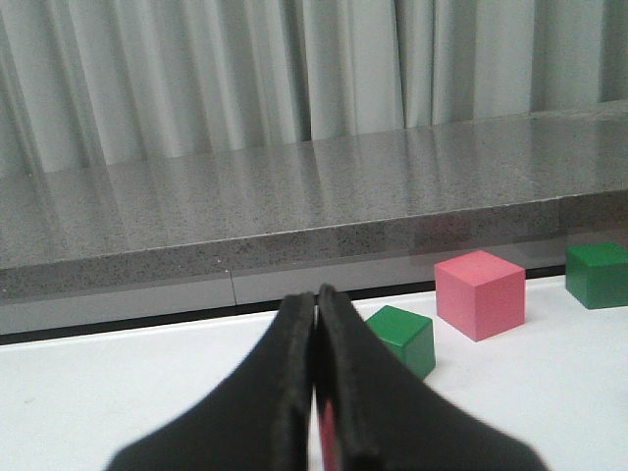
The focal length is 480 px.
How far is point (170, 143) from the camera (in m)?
1.14
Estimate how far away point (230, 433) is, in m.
0.06
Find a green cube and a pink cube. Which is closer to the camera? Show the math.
Green cube: pixel (406, 333), depth ≈ 40.5 cm
Pink cube: pixel (481, 287), depth ≈ 44.7 cm
Depths: 40.5 < 44.7
Answer: green cube
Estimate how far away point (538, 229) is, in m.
0.54
